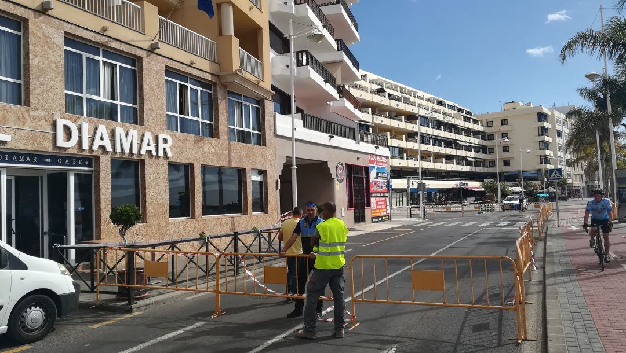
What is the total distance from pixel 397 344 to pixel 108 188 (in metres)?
10.0

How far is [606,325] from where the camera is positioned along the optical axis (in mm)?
5992

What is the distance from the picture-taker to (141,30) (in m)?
14.4

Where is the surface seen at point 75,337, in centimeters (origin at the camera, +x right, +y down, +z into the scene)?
(-354, 240, 657)

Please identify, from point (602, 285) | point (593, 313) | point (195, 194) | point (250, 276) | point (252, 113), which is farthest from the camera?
point (252, 113)

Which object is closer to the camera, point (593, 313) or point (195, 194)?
point (593, 313)

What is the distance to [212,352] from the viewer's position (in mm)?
5684

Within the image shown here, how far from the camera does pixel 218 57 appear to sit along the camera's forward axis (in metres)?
17.8

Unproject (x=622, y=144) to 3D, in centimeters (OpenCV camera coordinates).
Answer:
(4481, -458, 6394)

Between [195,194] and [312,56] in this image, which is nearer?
[195,194]

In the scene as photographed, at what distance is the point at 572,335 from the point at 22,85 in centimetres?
1253

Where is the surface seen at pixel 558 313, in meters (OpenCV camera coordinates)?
(3.73, 2.09, 6.71)

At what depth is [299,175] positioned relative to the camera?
94.6 feet

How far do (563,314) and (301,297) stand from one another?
4023 millimetres

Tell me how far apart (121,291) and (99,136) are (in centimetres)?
557

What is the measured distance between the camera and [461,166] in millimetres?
79750

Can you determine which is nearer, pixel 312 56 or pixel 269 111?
pixel 269 111

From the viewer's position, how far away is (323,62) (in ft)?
102

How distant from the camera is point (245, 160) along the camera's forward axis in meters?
18.9

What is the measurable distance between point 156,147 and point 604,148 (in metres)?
45.0

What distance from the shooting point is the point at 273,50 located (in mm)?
23797

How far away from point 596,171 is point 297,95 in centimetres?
6924

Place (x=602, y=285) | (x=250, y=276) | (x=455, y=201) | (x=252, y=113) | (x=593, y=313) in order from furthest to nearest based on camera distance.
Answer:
(x=455, y=201), (x=252, y=113), (x=250, y=276), (x=602, y=285), (x=593, y=313)
